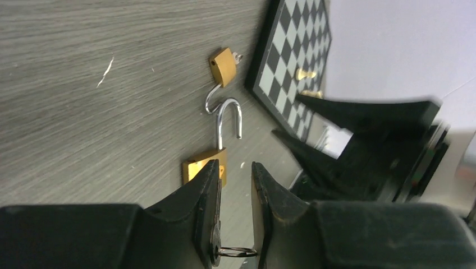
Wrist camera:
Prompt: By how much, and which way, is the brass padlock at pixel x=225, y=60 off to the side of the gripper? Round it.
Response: Left: 1 centimetre

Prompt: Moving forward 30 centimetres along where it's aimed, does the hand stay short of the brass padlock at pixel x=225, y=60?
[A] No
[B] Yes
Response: A

